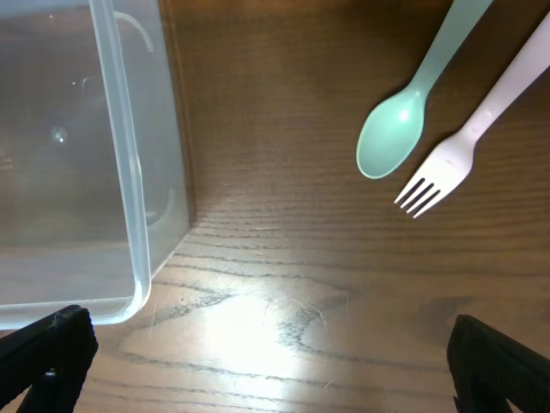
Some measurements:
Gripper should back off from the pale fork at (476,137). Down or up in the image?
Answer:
down
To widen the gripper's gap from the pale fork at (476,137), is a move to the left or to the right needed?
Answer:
left
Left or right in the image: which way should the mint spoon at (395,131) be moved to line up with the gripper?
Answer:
left
